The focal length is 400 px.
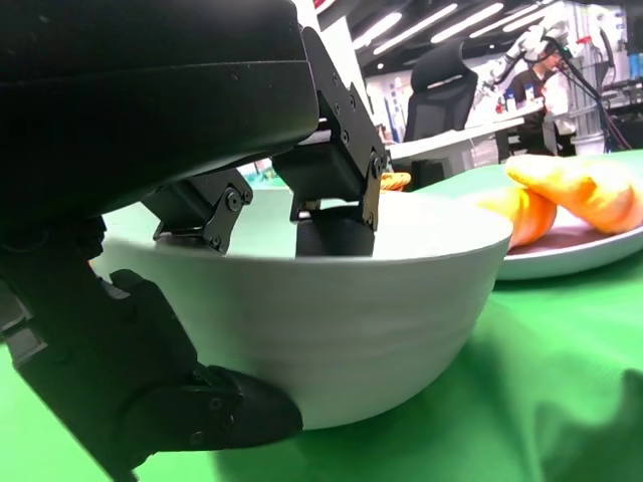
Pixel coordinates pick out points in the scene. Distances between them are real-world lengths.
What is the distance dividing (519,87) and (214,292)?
284.5 cm

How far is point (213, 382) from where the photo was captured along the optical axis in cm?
8.0

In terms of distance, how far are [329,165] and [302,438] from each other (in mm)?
141

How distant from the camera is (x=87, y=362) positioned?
0.062 meters

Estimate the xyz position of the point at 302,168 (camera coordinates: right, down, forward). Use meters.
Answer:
(-0.008, -0.022, 0.115)

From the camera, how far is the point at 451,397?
184mm

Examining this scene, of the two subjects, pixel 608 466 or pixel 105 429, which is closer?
pixel 105 429

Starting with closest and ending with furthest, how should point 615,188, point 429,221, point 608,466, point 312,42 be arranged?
point 312,42, point 608,466, point 429,221, point 615,188

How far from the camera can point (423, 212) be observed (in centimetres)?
21.5

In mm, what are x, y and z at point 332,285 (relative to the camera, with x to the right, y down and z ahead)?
(1, 10, 91)

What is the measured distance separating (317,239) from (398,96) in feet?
17.258

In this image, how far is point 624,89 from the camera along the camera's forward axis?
7.720ft

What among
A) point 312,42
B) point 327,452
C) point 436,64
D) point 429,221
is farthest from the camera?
point 436,64

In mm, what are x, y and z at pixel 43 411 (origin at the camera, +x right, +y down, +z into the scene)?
(-211, 125, 288)

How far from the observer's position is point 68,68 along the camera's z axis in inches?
1.91

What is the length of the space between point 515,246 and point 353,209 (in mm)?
263

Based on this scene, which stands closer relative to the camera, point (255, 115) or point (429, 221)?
point (255, 115)

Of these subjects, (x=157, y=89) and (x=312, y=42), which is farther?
(x=312, y=42)

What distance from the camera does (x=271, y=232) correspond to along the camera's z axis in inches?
8.95

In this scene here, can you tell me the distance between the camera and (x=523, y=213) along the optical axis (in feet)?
1.018

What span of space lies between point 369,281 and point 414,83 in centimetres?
203.6

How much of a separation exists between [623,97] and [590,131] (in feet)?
1.275

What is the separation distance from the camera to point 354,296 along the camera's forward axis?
94 mm
